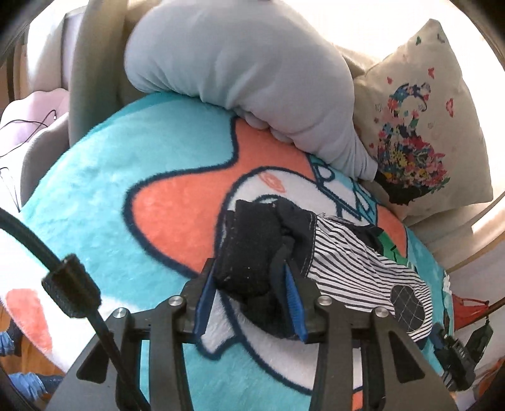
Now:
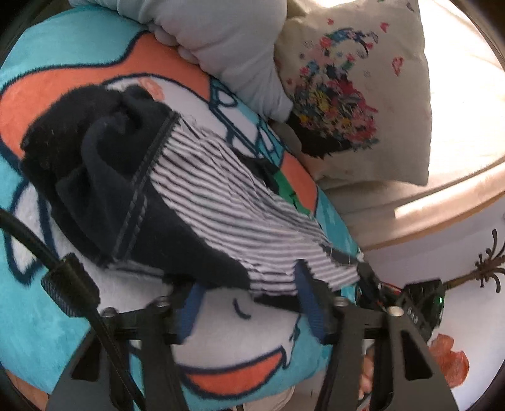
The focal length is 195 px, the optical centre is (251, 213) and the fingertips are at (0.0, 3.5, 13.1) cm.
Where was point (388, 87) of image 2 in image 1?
[447, 131]
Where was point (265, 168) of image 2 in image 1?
[373, 234]
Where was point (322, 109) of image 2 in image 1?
[402, 165]
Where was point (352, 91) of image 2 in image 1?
[422, 144]
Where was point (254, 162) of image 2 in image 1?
[365, 232]
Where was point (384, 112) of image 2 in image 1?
[450, 153]
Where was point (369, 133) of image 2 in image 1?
[441, 175]
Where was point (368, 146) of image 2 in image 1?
[441, 186]
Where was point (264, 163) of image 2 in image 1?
[371, 230]
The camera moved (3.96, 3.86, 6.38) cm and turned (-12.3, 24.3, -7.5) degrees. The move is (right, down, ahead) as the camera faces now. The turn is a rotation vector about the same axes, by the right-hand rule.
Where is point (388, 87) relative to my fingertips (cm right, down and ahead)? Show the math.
In image 1: (447, 131)
Lens distortion: too large to triangulate
Depth: about 16.6 cm
Right of the camera: about 17.9 cm
Down from the camera: about -16.4 cm
From the fingertips = (right, down, depth) - fingertips = (17.9, -16.4, 16.6) - (0.0, 3.5, 13.1) = (17.9, -19.9, 3.5) cm
If I closed now, would that point be between the fingertips? no
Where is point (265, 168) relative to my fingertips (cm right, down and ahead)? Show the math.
In image 1: (373, 234)
Lens distortion: too large to triangulate
Depth: about 22.5 cm
Right of the camera = (x - centre x) * depth / focal length = (265 - 251) * 22.5 / 195 = 1.6 cm
Down from the camera = (y - centre y) * depth / focal length = (168 - 213) * 22.5 / 195 = -5.2 cm
From the fingertips = (right, down, depth) - fingertips = (1.6, -5.2, 22.5) - (0.0, 3.5, 13.1) = (1.6, -8.7, 9.4) cm
If I closed now, would that point be between the fingertips? no
